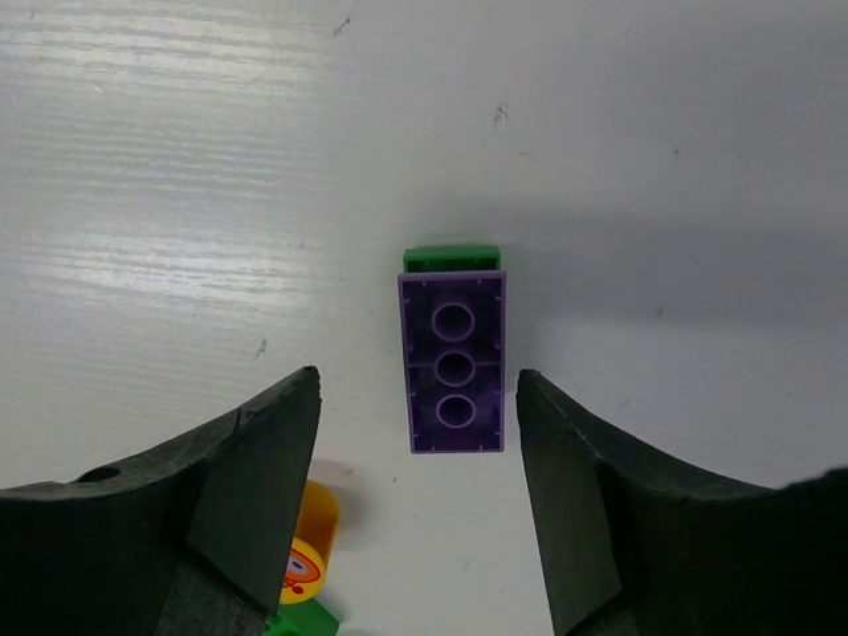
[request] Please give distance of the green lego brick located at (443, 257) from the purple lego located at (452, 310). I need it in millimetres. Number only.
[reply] 20
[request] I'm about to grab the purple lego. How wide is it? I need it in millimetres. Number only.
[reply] 33
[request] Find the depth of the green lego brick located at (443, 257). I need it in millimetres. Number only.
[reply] 175
